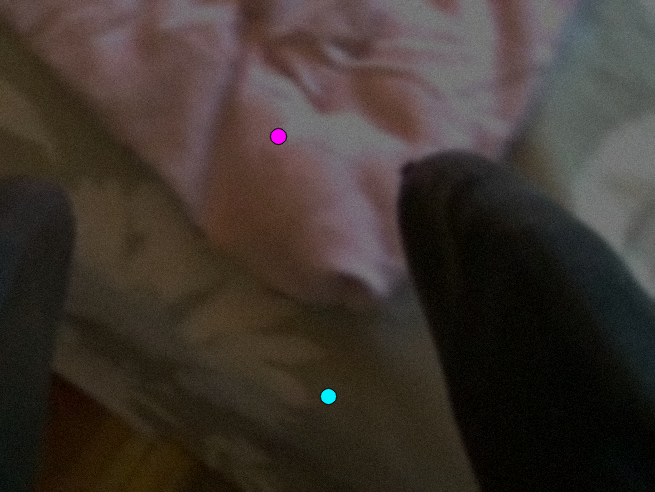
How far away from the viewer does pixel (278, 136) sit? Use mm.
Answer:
approx. 177 mm
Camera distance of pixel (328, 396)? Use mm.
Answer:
approx. 203 mm
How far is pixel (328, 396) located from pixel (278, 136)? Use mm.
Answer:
approx. 76 mm
